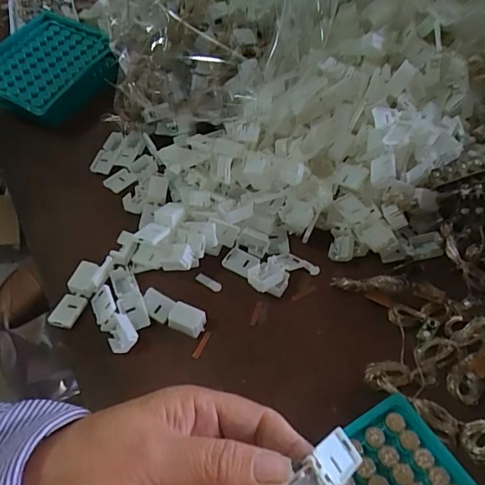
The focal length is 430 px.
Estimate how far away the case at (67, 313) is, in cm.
33.2
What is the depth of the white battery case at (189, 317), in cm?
32.5
